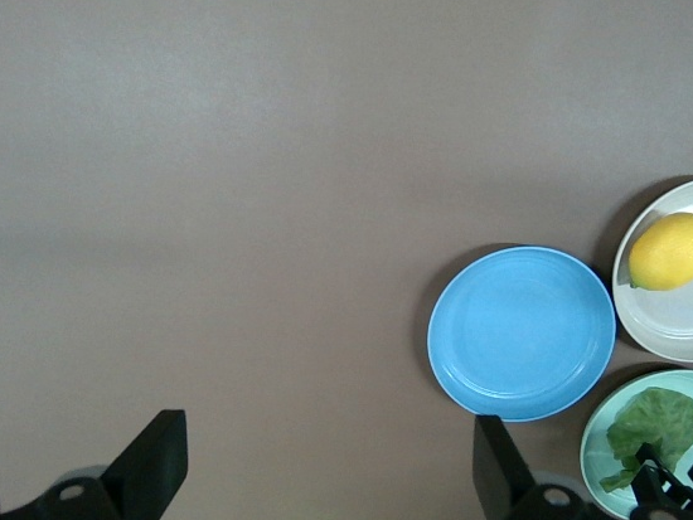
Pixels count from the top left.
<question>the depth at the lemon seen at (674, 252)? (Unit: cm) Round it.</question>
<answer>It's about 44cm away.</answer>
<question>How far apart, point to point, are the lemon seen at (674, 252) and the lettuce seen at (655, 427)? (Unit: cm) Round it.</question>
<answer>Around 22cm.</answer>
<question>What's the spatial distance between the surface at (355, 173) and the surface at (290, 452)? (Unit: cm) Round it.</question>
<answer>I'd say 34cm.</answer>
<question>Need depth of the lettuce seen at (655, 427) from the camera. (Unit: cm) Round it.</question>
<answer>Depth: 54cm.</answer>
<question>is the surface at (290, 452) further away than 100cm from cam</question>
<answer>nope</answer>
